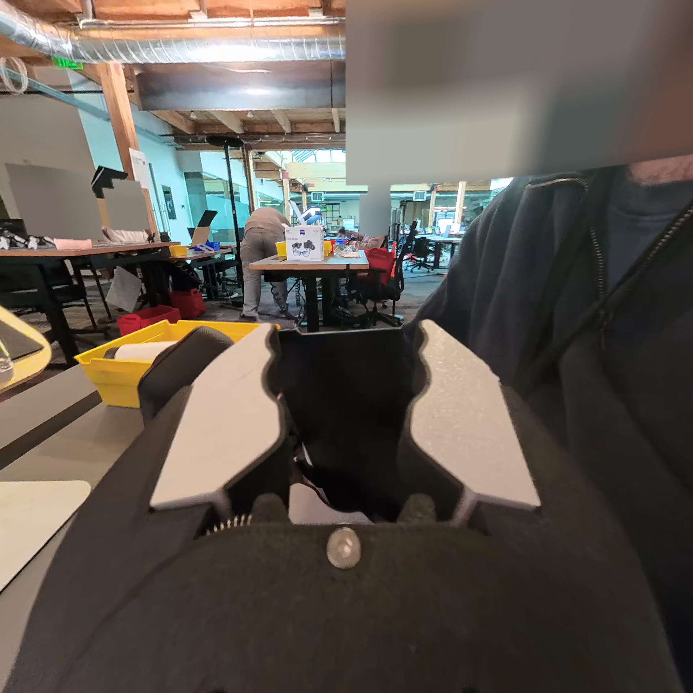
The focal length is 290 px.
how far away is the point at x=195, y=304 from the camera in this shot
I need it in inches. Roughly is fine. 132 inches.
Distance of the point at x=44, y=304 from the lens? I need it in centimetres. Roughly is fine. Roughly 201 centimetres from the viewpoint.
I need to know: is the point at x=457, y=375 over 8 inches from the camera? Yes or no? No.
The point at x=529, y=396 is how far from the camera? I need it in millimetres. Approximately 244 millimetres.
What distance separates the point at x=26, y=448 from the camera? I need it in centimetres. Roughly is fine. About 43 centimetres.
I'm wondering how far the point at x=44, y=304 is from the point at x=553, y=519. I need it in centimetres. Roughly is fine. Around 290 centimetres, point to point.
